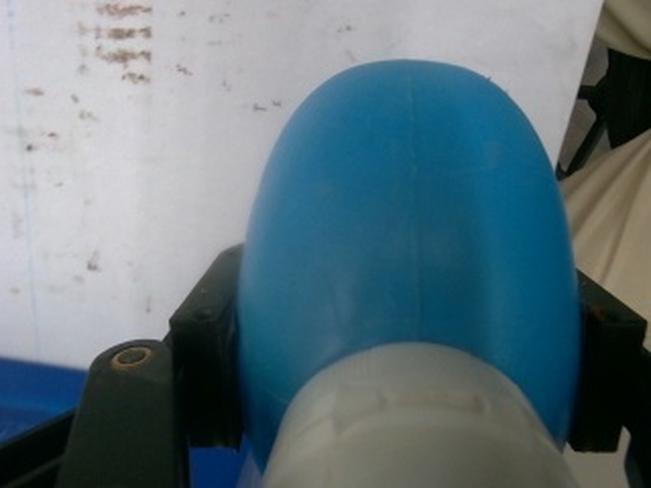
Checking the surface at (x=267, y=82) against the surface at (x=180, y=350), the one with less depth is the surface at (x=180, y=350).
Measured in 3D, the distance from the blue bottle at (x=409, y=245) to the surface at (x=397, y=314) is 0.01 meters.
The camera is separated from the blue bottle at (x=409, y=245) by 0.07 meters.
